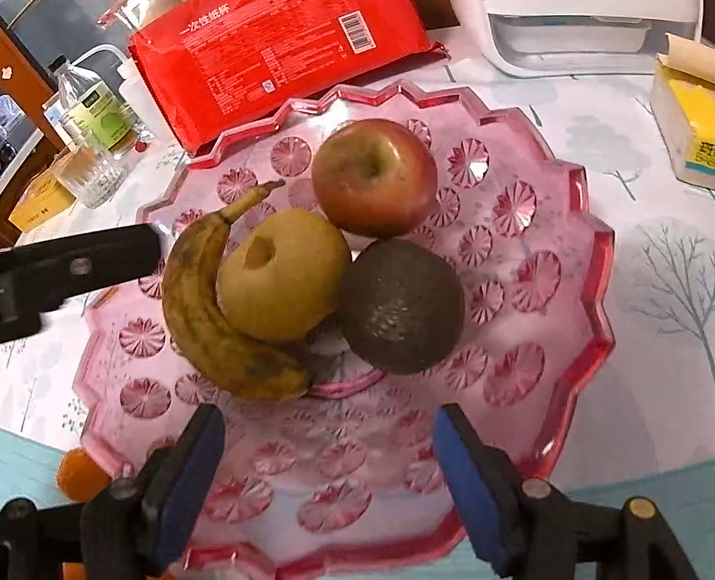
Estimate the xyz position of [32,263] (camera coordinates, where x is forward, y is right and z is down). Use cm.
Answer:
(6.9, -7.6, -0.7)

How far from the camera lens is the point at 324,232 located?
19.0 centimetres

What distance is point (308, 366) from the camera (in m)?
0.21

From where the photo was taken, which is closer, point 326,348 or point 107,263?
point 107,263

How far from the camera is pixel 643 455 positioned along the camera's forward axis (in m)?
0.14

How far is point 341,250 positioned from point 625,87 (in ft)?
1.04

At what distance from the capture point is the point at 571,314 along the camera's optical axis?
0.13m

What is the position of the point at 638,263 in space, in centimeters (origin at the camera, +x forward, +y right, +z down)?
(18.7, 16.5, -1.7)

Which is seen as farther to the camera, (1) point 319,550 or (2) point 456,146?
(2) point 456,146

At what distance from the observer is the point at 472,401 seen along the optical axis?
0.479 feet

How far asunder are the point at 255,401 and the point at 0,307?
15.5cm

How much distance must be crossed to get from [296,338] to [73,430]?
0.22 metres

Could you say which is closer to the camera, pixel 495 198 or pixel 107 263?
pixel 107 263

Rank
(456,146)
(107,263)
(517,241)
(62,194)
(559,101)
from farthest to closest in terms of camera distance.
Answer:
(62,194) → (559,101) → (456,146) → (517,241) → (107,263)

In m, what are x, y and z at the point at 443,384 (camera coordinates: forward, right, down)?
(0.168, 0.039, 0.041)

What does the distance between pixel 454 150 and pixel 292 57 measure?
0.21 m

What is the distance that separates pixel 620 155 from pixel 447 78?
18.3 cm

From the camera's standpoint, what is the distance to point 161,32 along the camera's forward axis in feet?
0.94

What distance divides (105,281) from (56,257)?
0.02 m

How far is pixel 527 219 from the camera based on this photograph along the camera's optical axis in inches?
6.75

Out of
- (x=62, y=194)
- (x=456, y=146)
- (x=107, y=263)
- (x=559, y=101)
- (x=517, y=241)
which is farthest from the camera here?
(x=62, y=194)

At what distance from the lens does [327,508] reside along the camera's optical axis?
0.13 meters

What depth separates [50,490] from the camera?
218 mm
